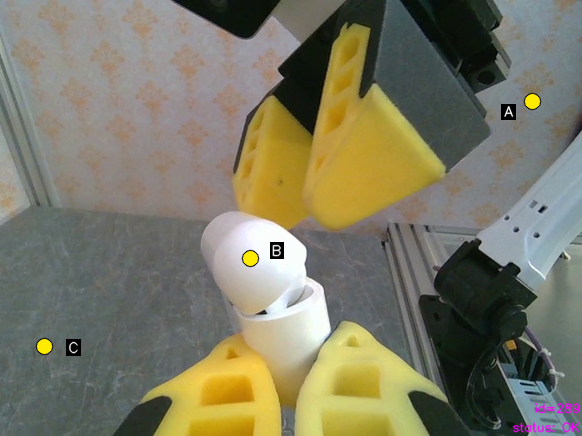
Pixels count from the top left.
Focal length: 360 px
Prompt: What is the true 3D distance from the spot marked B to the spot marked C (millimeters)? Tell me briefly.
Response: Roughly 481 mm in a straight line.

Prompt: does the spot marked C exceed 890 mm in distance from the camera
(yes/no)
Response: no

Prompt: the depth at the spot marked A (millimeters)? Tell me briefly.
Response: Looks like 586 mm.

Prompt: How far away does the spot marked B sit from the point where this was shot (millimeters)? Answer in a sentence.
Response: The spot marked B sits about 75 mm away.

